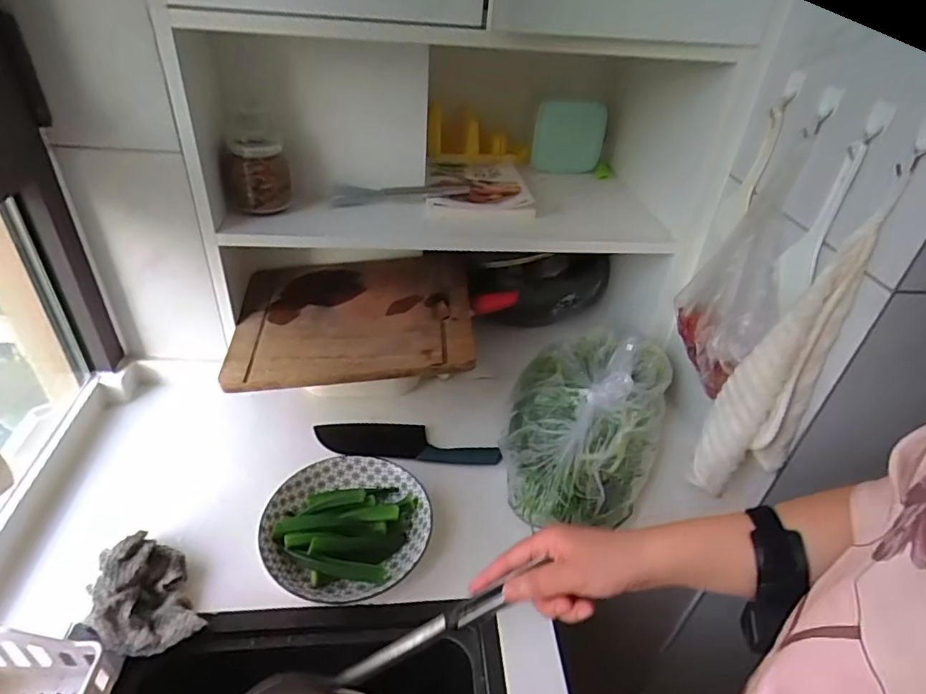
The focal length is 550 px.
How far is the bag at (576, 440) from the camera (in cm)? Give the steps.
Edges: (591, 331), (591, 526)
Actual size across the view: about 28.3 cm
Apparent size = 526 - 331 = 195 px
Depth = focal length * actual size / apparent size = 550 * 28.3 / 195 = 79.8 cm
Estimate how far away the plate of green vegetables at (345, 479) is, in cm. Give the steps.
Edges: (257, 528), (433, 528)
Actual size across the view: about 21.8 cm
Apparent size = 433 - 257 = 176 px
Depth = focal length * actual size / apparent size = 550 * 21.8 / 176 = 68.1 cm
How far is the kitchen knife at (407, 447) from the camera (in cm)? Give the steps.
Edges: (314, 433), (501, 450)
Actual size across the view: about 28.2 cm
Apparent size = sqrt((501 - 314)^2 + (450 - 433)^2) = 188 px
Depth = focal length * actual size / apparent size = 550 * 28.2 / 188 = 82.5 cm
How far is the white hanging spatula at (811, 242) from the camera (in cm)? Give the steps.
Edges: (852, 142), (780, 312)
Actual size across the view: about 20.7 cm
Apparent size = sqrt((852 - 780)^2 + (312 - 142)^2) = 185 px
Depth = focal length * actual size / apparent size = 550 * 20.7 / 185 = 61.5 cm
